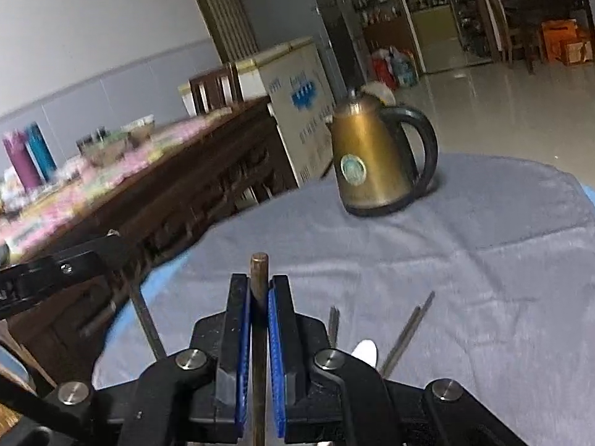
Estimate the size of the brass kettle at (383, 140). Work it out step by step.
Real span ~ 20.2 cm
Edge pixels: (380, 101), (391, 212)
Span in the image = sqrt((391 - 380)**2 + (212 - 101)**2) = 112 px
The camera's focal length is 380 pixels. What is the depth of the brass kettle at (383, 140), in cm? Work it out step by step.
Depth = focal length * real span / span in the image = 380 * 20.2 / 112 = 68.5 cm
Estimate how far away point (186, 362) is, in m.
0.080
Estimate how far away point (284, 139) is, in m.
2.101
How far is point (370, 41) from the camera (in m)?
4.469
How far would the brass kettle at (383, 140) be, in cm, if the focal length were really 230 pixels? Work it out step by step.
Depth = focal length * real span / span in the image = 230 * 20.2 / 112 = 41.5 cm
